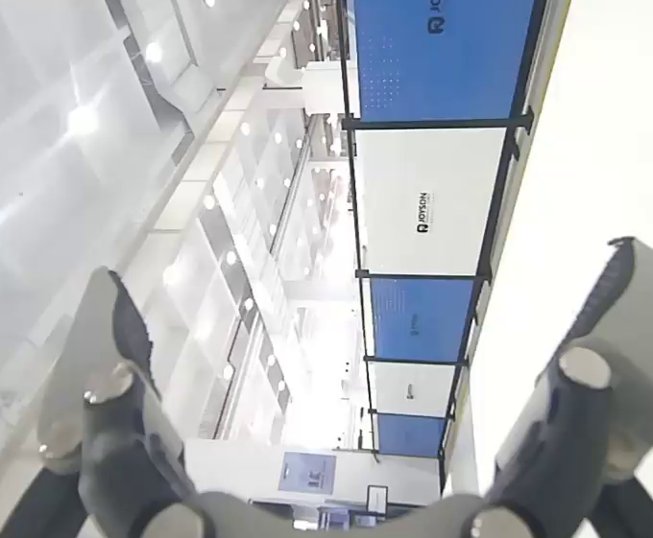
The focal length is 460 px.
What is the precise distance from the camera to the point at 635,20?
24.1cm

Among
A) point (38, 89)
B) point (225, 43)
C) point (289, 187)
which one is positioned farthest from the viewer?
point (289, 187)

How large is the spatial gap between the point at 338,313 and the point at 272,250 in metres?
1.30

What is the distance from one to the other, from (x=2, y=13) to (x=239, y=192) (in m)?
2.71

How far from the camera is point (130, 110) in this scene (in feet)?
13.20

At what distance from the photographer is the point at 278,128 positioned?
19.007 feet

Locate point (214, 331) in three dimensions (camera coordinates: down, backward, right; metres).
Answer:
(0.717, -5.420, -1.286)

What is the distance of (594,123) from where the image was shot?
0.987 ft

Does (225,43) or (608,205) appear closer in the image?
(608,205)

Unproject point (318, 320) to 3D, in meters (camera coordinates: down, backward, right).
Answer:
(0.682, -6.232, -0.023)

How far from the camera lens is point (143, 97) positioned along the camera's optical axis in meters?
4.16

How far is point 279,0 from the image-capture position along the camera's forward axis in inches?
242.19

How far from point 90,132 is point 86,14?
100.9 cm

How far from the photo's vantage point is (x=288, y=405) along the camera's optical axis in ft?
20.77

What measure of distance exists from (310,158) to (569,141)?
5740 mm

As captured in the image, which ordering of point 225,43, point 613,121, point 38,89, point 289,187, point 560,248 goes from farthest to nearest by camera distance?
point 289,187
point 225,43
point 38,89
point 560,248
point 613,121

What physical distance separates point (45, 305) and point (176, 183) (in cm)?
169.9

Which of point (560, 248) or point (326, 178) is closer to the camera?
point (560, 248)

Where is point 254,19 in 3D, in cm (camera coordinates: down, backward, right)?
(-343.9, -576.7, -90.8)

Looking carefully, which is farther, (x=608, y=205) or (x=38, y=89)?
(x=38, y=89)

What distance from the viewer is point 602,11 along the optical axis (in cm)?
27.7

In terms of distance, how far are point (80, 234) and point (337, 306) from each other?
3.50 m

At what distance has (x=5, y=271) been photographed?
3157mm
